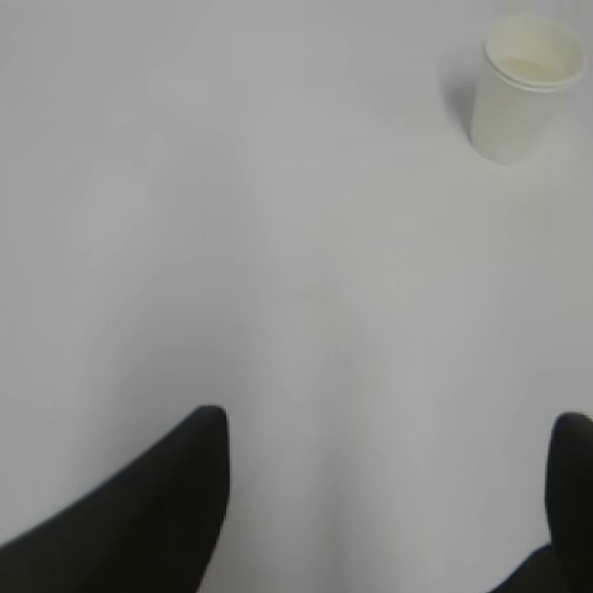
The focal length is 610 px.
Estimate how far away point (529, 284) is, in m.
0.41
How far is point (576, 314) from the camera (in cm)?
40.2
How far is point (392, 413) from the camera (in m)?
0.35
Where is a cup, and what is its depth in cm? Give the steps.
Location: (536, 58)
Edges: (483, 65), (556, 111)
Size in pixels = √((556 - 483)² + (111 - 65)²) = 86 px
Actual size ≈ 5.9 cm
Depth = focal length · actual size / size in pixels = 610 · 5.9 / 86 = 41.8 cm
